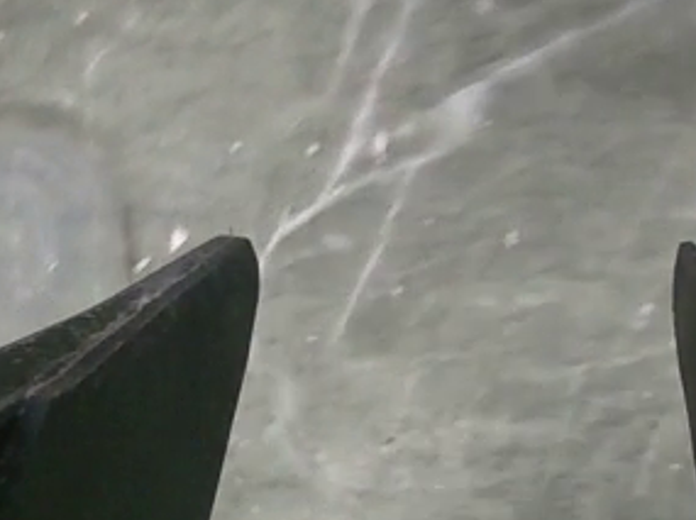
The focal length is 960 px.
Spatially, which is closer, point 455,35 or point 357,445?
point 455,35

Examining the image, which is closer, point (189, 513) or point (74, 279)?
point (189, 513)

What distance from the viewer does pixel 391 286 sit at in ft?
0.966

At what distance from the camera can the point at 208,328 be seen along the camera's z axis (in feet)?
0.445

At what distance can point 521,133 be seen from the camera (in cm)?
28.1

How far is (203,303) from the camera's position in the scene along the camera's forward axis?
5.27 inches

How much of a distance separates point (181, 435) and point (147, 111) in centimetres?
18.3

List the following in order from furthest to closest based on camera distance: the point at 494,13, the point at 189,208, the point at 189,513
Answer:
the point at 189,208, the point at 494,13, the point at 189,513

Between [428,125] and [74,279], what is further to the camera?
[74,279]

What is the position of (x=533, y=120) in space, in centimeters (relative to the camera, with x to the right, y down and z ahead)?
(5.5, -4.2, 28.0)

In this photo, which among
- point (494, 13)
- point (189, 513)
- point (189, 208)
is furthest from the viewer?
point (189, 208)

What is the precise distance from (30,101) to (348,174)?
0.317 ft

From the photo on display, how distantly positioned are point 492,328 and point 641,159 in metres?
0.068

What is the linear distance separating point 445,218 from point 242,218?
61 millimetres

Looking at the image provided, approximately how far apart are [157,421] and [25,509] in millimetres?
30

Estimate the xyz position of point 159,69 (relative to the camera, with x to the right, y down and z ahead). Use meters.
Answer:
(-0.055, -0.057, 0.292)

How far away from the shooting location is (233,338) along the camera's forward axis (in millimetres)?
149

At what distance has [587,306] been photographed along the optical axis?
0.288 m

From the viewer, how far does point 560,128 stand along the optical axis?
0.280m

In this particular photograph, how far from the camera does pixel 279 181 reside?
0.961ft

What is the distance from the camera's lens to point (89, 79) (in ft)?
0.967

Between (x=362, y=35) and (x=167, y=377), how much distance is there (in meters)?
0.182

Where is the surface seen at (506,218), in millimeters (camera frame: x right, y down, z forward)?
(48, -13, 286)
